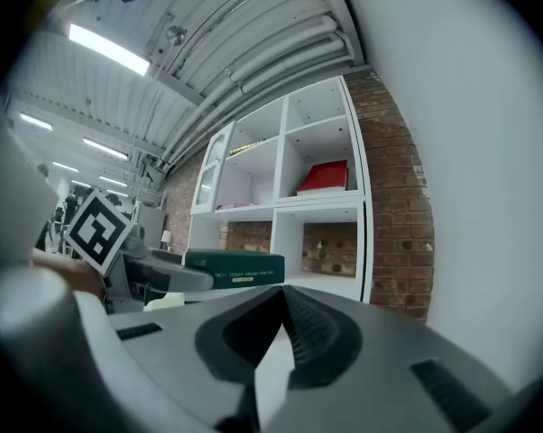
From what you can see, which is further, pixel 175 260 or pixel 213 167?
pixel 213 167

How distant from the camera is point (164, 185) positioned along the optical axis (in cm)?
331.1

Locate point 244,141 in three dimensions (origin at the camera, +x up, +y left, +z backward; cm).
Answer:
(53.8, 19.5, -90.7)

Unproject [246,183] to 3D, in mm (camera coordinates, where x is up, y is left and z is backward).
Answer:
(227, 170, -910)

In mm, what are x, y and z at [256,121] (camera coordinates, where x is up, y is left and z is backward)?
(630, 105, -804)

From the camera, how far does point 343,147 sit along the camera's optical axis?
534mm

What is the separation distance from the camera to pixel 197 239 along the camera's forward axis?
2.931 ft

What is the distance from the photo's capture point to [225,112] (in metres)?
1.486

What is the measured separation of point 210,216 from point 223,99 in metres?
1.735

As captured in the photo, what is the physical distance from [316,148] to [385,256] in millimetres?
580

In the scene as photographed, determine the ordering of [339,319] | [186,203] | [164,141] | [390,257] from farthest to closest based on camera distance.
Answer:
[164,141] → [186,203] → [390,257] → [339,319]

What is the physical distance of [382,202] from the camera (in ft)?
1.690

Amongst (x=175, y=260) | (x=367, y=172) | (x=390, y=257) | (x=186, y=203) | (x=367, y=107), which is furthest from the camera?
(x=186, y=203)

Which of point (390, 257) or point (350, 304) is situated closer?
point (350, 304)

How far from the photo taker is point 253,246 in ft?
2.986

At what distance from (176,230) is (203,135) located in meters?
1.476

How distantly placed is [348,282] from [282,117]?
0.762 meters

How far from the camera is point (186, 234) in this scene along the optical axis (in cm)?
162.0

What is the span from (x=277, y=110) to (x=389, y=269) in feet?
3.341

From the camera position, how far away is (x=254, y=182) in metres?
0.928

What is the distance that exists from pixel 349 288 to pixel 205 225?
3.111 feet

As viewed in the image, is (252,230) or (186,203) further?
(186,203)

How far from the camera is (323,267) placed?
2.021 feet
